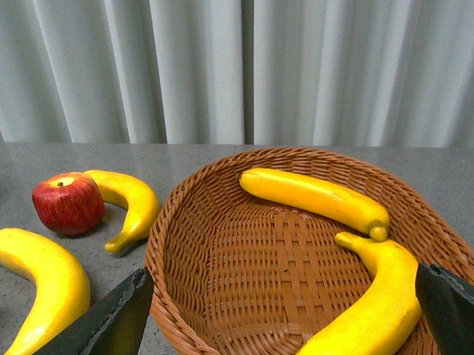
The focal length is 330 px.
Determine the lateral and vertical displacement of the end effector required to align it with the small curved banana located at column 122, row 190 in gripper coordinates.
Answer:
left: 16.5 centimetres, down: 12.2 centimetres
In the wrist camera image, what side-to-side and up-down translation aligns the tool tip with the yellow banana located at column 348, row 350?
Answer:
right: 5.3 centimetres, down: 10.7 centimetres
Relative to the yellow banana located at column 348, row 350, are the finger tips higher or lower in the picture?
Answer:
higher
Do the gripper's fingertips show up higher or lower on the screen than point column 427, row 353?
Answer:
higher
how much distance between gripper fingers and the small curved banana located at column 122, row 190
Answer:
about 34.7 centimetres
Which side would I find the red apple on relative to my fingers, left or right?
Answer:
left
